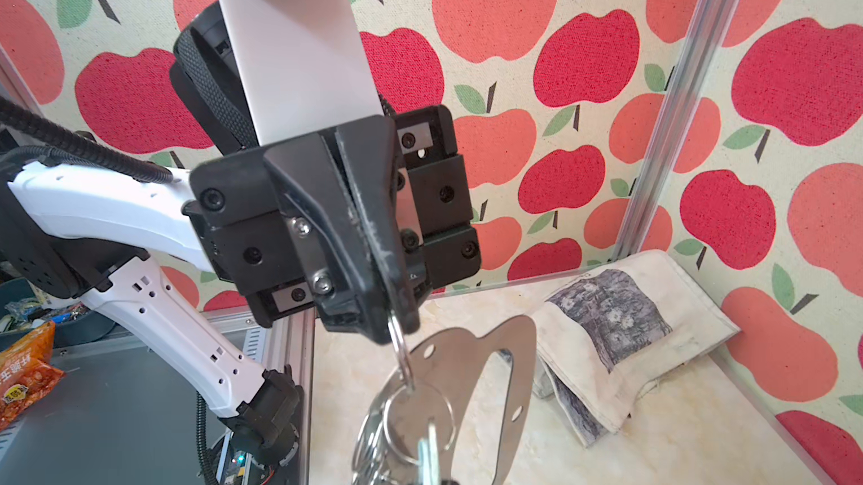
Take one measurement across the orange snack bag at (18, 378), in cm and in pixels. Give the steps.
Actual size: about 9.7 cm
Opposite edges: (2, 352), (33, 403)
Apparent size = sqrt((33 - 2)^2 + (403 - 352)^2) = 60 px
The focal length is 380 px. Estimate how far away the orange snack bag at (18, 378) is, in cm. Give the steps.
Distance = focal length * actual size / apparent size = 380 * 9.7 / 60 = 61.4 cm
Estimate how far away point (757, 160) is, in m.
0.577
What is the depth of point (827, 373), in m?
0.531
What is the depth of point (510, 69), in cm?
60.6
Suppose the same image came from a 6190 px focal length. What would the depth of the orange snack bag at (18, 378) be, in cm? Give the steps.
Distance = focal length * actual size / apparent size = 6190 * 9.7 / 60 = 1000.7 cm
